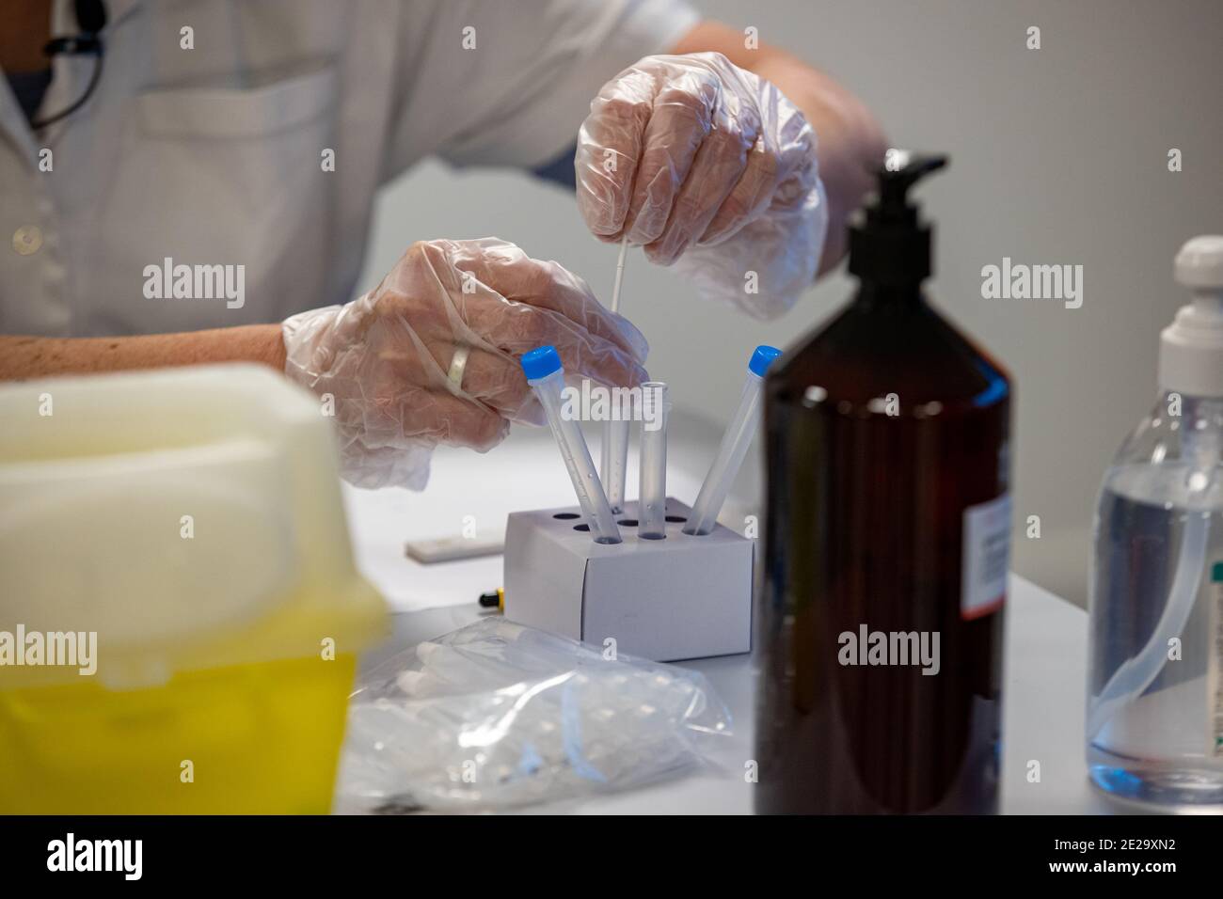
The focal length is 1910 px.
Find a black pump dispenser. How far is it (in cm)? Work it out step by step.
Position in the image: (884, 544)
Edge pixels: (875, 812), (894, 151)
Size in pixels = √((894 - 875)² + (812 - 151)²) = 661 px
Actual size ≈ 22.8 cm
Depth = focal length × actual size / size in pixels = 1910 × 22.8 / 661 = 65.9 cm
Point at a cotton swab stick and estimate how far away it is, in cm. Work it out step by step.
Position in the image: (616, 427)
Edge pixels: (614, 511), (627, 231)
Size in pixels = √((627 - 614)² + (511 - 231)²) = 280 px
Actual size ≈ 13.4 cm
Depth = focal length × actual size / size in pixels = 1910 × 13.4 / 280 = 91.4 cm
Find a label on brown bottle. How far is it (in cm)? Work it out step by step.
Position in the image: (985, 557)
Edge pixels: (977, 617), (992, 499)
Size in pixels = √((992 - 977)² + (617 - 499)²) = 119 px
Actual size ≈ 4.1 cm
Depth = focal length × actual size / size in pixels = 1910 × 4.1 / 119 = 65.8 cm
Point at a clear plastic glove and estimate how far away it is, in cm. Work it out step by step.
Position in the image: (424, 340)
Edge pixels: (314, 391), (623, 318)
Size in pixels = √((623 - 314)² + (391 - 318)²) = 318 px
Actual size ≈ 15.8 cm
Depth = focal length × actual size / size in pixels = 1910 × 15.8 / 318 = 94.9 cm
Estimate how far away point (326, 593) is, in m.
0.697
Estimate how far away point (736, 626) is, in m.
0.869
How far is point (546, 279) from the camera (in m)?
0.929
